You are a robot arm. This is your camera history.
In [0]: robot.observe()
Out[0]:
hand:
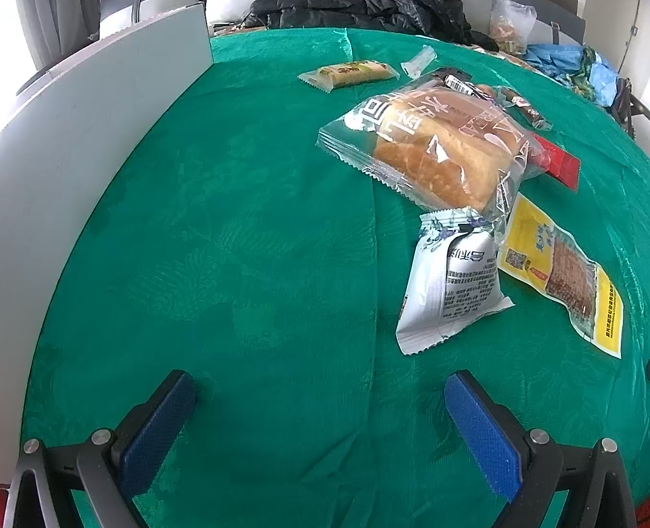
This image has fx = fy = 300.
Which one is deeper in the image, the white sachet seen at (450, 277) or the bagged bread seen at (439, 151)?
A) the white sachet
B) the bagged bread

B)

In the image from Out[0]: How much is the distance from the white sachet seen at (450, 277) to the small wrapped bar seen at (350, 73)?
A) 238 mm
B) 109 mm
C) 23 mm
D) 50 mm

A)

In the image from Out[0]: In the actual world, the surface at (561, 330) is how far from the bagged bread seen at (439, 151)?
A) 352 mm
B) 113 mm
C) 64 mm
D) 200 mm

B)

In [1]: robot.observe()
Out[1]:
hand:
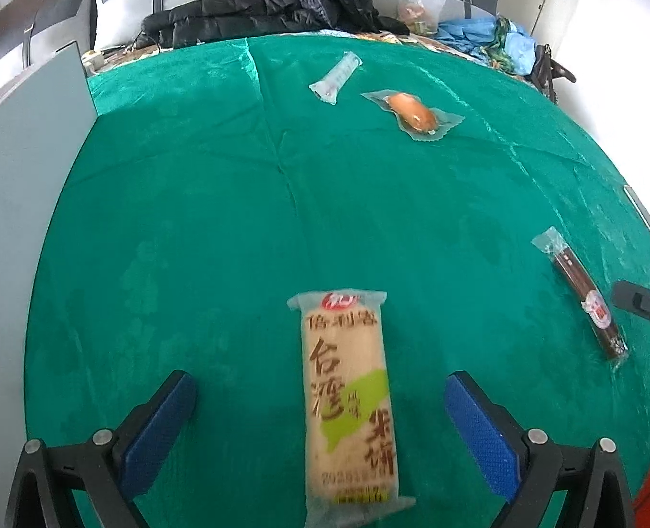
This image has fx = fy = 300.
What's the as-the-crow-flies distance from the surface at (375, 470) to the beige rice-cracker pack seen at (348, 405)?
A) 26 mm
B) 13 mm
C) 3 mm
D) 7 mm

A)

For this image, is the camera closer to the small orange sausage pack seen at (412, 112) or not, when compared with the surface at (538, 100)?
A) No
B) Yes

B)

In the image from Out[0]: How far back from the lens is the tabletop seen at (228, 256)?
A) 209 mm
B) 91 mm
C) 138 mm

C)

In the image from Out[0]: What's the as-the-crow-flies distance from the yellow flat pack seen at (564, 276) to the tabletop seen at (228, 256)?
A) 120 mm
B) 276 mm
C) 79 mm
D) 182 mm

D)

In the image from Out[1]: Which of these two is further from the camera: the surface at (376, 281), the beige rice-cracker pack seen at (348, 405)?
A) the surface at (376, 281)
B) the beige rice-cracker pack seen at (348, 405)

A)

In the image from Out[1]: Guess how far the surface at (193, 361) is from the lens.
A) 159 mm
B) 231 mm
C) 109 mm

C)

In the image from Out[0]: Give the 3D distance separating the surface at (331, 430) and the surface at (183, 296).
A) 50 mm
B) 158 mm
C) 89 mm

C)

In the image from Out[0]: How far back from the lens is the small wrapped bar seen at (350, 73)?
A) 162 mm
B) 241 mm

B)

